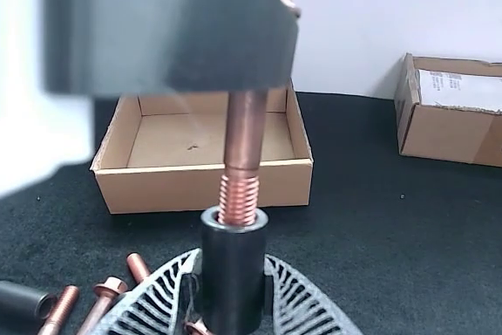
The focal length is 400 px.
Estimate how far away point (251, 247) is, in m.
0.11
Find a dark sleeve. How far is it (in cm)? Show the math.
Location: (17, 298)
Endpoints: (15, 319), (24, 286)
Size in the image = sqrt((24 - 15)^2 + (319 - 286)^2) = 34 px
True size: about 2.0 cm
Distance from the camera = focal length * true size / size in the image = 400 * 2.0 / 34 = 23.5 cm
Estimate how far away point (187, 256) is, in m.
0.13
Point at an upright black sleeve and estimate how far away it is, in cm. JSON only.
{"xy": [234, 285], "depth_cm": 11.7}
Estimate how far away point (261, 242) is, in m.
0.12
